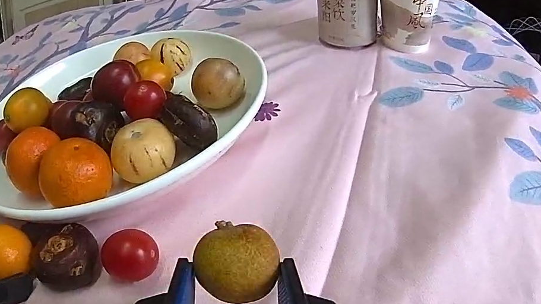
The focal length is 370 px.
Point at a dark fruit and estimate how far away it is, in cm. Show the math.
Position in the image: (186, 119)
Opposite edges: (178, 138), (199, 106)
Apparent size = sqrt((199 - 178)^2 + (138 - 106)^2) = 38 px
Real size ≈ 2.3 cm
Depth = focal length * real size / apparent size = 370 * 2.3 / 38 = 22.4 cm
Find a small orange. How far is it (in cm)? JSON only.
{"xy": [74, 167], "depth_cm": 19.2}
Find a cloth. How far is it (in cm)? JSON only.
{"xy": [437, 192], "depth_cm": 19.2}
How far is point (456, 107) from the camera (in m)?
0.247
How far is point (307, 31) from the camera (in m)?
0.393
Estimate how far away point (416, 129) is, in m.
0.238
